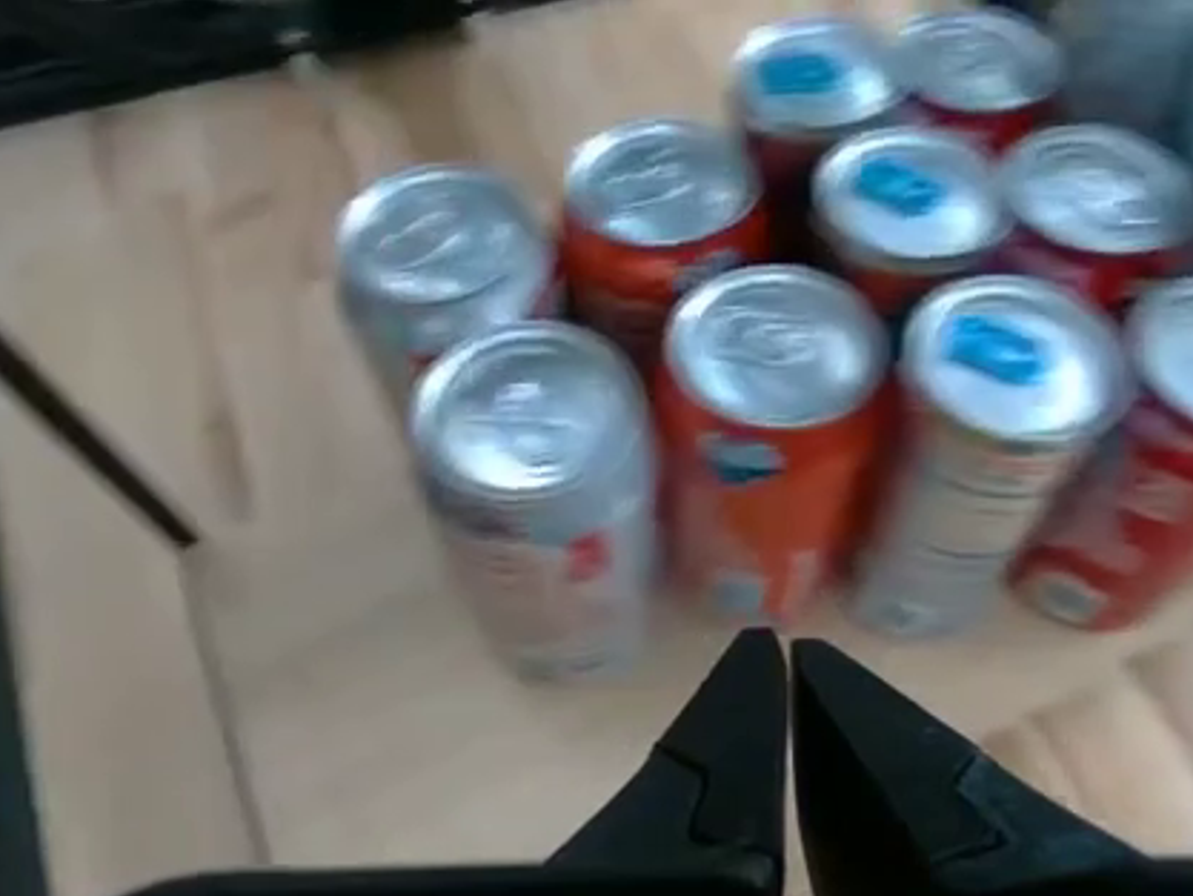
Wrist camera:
Question: Copying the photo's arrangement of the label located at x=894, y=184 and the silver-topped can located at x=524, y=410 onto a shelf, which side would the silver-topped can located at x=524, y=410 occupy, right or left?
Answer: Left.

Question: Pushing the label located at x=894, y=184 from its left side in the image, would it travel toward the edge or the middle of the photo?
Answer: The edge.

Question: After mirroring the image horizontally, which of the two has the smaller x coordinate, the silver-topped can located at x=524, y=410 or the orange can located at x=773, y=350?
Answer: The orange can.

